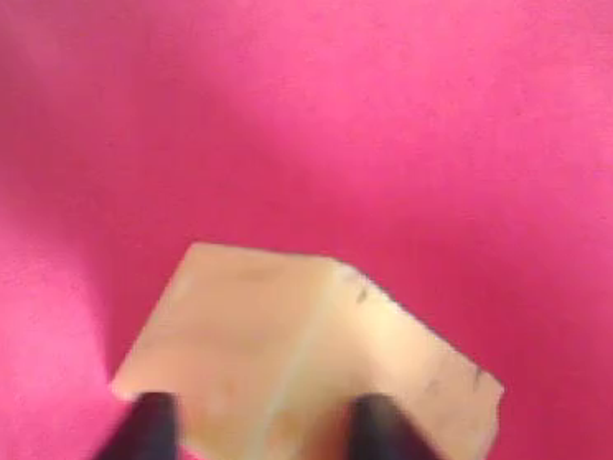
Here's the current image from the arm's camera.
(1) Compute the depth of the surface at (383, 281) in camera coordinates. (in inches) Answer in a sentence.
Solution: The camera sees the surface at (383, 281) at a depth of 6.2in.
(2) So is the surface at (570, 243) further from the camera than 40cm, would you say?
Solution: no
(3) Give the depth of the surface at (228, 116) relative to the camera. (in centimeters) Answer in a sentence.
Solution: From the lens, the surface at (228, 116) is about 15.4cm away.
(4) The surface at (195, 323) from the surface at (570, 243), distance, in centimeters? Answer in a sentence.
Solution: Between the surface at (195, 323) and the surface at (570, 243), the distance is 7.7cm.
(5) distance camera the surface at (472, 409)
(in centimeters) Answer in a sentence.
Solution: The estimated depth of the surface at (472, 409) from the camera is 13.8cm.
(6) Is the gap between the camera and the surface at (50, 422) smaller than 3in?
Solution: no
